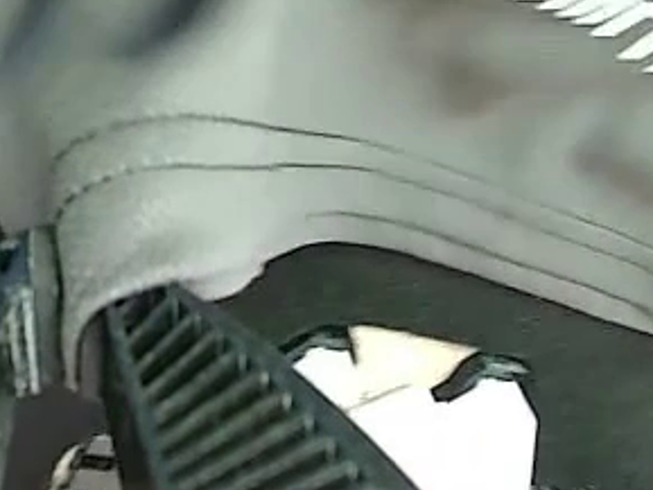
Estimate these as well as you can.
Q: Roughly how much farther back than the spot at pixel (163,387) is the spot at pixel (642,382) in metres?
A: 0.230
Q: How far does the camera sit from the spot at pixel (152,342) in metres?
A: 0.115
Q: What's the distance between the spot at pixel (53,436) and the spot at pixel (642,382) in metres?
A: 0.176
Q: Distance of the spot at pixel (294,290) from the lens in metres?
A: 0.284
Q: Would you say the spot at pixel (514,317) or the spot at pixel (279,423) is farther from the camera?
A: spot at pixel (514,317)
Q: Depth of the spot at pixel (53,436) from the viewer in metres?
A: 0.290
